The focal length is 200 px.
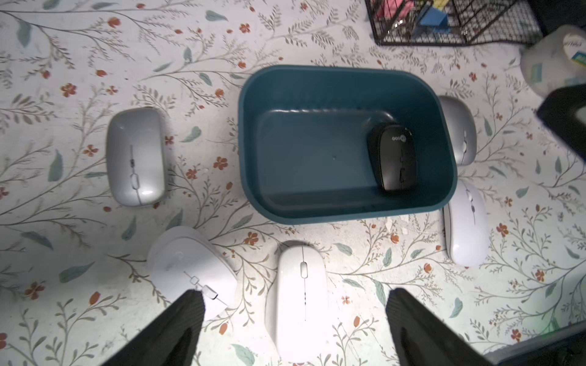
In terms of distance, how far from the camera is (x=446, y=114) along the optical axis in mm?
307

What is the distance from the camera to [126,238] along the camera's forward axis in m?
0.225

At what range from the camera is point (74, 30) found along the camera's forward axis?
0.263 metres

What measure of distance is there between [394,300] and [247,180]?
0.146 meters

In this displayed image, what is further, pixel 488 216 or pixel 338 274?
pixel 488 216

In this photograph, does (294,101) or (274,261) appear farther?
(294,101)

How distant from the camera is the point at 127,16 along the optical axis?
279mm

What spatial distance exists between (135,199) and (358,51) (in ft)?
1.211

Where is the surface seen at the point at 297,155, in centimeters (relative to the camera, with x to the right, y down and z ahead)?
(0.6, -3.5, 27.7)

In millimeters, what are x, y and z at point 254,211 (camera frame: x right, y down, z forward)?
(-47, 33, 254)

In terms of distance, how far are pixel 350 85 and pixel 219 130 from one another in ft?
0.592

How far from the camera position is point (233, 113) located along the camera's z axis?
0.905 feet

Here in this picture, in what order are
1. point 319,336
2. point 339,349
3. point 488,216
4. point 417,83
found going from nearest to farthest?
point 319,336 → point 339,349 → point 417,83 → point 488,216

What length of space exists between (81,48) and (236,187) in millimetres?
259

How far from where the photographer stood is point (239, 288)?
9.14 inches

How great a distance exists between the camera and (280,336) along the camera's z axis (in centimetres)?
20.4

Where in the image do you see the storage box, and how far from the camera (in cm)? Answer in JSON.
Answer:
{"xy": [342, 206], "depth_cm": 26.7}

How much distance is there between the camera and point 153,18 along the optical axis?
11.23 inches

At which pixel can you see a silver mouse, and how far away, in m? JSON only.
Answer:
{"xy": [136, 157], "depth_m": 0.220}
